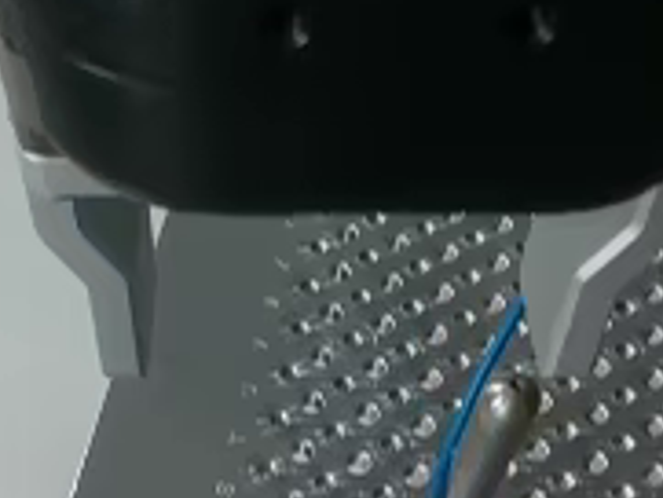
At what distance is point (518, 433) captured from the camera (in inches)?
8.91

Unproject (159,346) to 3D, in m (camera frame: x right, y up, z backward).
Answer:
(-0.063, -0.035, -0.402)

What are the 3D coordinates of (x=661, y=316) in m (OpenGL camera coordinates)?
(0.126, -0.026, -0.434)

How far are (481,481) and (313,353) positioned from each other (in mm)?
169

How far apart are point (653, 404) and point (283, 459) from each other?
13.7 centimetres

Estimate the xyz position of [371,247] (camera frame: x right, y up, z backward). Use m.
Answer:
(0.016, 0.001, -0.440)

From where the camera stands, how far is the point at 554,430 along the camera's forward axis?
1.312ft

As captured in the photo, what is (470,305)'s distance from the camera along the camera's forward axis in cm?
42.7

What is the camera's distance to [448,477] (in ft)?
0.83

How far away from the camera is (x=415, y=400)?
0.40 metres

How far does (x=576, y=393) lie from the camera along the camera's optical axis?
1.341 feet

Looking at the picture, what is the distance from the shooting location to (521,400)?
221 millimetres

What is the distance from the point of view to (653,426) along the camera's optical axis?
40.8 cm

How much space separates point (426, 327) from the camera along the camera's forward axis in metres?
0.42
